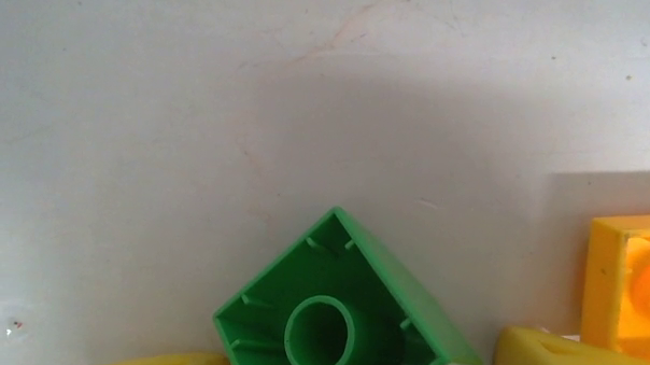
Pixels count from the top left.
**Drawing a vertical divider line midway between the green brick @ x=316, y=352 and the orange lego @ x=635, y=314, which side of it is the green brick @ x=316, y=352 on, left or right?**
Left.

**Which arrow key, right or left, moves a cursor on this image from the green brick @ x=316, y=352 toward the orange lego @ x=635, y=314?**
Right.

